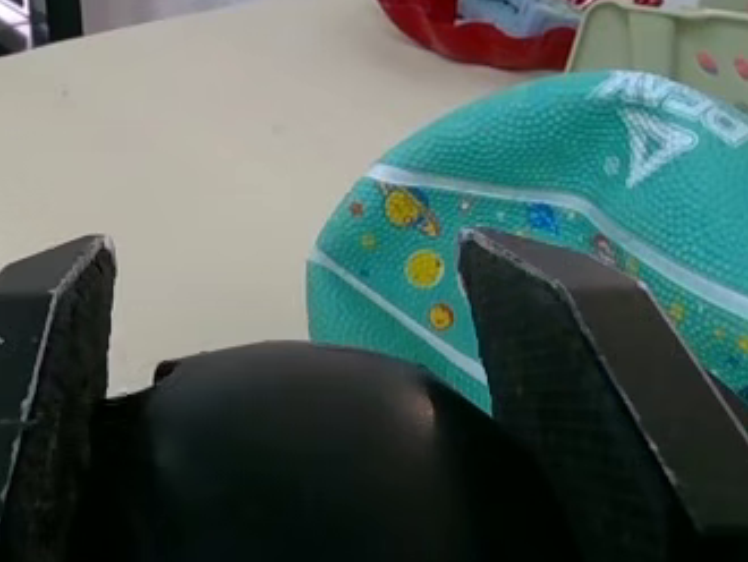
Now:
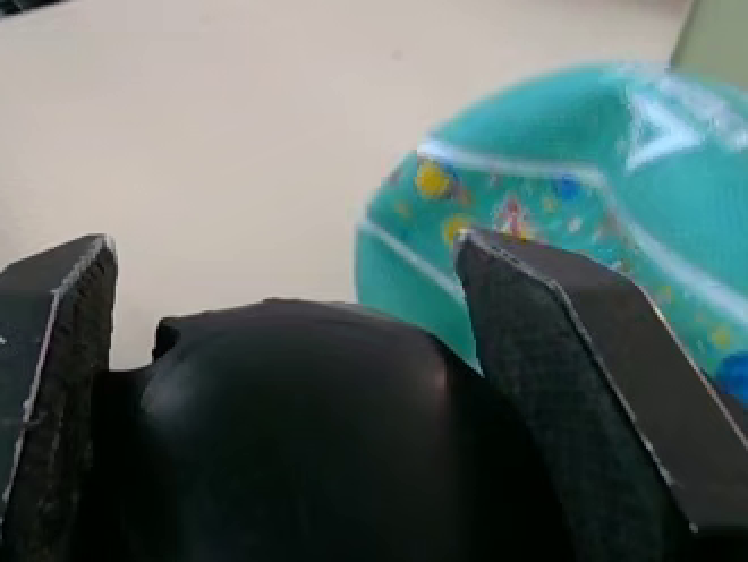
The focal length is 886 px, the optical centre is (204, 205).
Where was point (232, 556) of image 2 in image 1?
on the gripper
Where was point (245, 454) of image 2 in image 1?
on the gripper
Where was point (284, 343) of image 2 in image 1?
on the gripper
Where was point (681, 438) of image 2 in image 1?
on the gripper
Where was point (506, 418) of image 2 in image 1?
on the gripper
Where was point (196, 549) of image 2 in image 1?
on the gripper
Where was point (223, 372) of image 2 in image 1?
on the gripper
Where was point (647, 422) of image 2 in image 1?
on the gripper
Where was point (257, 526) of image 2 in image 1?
on the gripper
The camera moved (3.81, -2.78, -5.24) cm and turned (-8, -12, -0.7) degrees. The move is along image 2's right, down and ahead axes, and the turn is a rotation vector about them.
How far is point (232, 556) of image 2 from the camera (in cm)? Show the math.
In image 1: it moves with the camera, so can't triangulate
Depth: about 6.7 cm
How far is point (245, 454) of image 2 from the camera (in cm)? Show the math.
In image 1: it moves with the camera, so can't triangulate
Depth: about 7.1 cm
